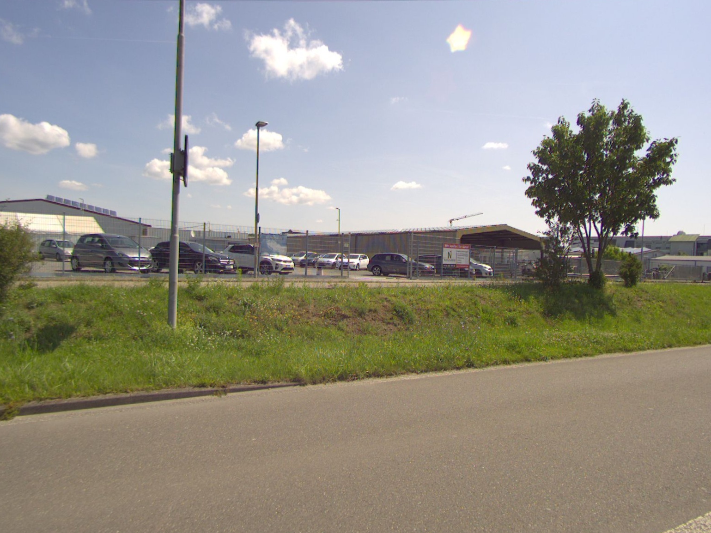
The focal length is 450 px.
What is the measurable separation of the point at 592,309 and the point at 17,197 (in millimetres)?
67358

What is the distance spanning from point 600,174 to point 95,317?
15597 millimetres

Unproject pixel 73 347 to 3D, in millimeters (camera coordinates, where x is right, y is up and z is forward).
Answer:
(-3761, -1034, 5811)

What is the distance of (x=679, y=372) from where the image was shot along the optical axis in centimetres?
709

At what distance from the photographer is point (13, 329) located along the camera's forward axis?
5.92 m

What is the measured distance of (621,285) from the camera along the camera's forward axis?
1791 cm

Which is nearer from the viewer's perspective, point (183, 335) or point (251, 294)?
point (183, 335)

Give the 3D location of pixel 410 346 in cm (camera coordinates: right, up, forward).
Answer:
(89, -128, 762)

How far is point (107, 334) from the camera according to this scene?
21.2 ft

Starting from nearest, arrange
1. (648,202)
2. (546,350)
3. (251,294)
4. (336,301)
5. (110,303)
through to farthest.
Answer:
(110,303) < (546,350) < (251,294) < (336,301) < (648,202)

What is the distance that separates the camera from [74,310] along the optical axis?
6.88 metres

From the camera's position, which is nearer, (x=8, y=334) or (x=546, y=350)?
(x=8, y=334)

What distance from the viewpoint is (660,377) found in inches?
268

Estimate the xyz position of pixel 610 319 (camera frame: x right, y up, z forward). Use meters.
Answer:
(7.47, -1.51, 13.88)

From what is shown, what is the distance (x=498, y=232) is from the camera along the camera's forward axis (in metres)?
53.5

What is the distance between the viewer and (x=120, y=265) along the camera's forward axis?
56.0ft

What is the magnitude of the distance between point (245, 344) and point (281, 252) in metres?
15.6

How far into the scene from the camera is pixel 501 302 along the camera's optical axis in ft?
42.6

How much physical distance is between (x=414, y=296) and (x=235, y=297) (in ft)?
15.4

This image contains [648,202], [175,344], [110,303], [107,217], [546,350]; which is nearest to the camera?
[175,344]

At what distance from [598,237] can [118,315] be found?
53.8 feet

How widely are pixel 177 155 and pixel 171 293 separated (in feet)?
6.65

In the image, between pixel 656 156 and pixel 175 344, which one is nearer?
pixel 175 344
